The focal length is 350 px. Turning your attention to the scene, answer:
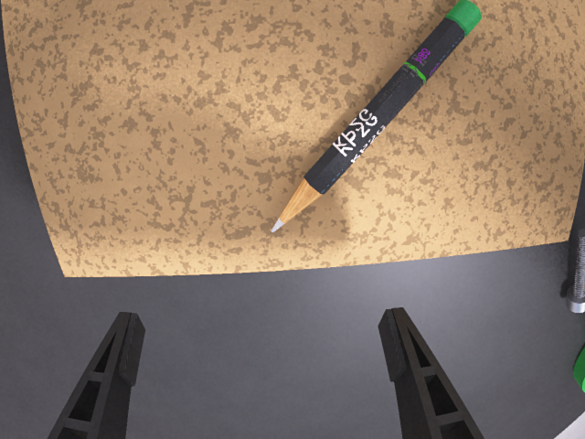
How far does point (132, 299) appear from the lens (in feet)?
0.590

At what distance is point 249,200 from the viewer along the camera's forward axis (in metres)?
0.131

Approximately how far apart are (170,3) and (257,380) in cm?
20.8

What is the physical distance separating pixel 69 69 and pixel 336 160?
10.8 cm

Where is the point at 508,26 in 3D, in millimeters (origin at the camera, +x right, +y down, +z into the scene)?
(85, -74, 103)

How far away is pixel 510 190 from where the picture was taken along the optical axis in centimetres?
13.1

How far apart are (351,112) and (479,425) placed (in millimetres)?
295

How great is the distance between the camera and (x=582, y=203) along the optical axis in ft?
0.525

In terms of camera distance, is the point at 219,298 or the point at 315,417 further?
the point at 315,417

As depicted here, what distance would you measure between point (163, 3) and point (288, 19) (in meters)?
0.044

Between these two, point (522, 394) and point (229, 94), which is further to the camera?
point (522, 394)

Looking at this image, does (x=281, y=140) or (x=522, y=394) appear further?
(x=522, y=394)

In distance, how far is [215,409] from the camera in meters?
0.221

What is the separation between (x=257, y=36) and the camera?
0.351 feet

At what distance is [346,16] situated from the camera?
10.4cm

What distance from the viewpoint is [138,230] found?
13.6 cm

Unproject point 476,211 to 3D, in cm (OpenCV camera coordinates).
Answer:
(7.8, -0.3, 13.5)
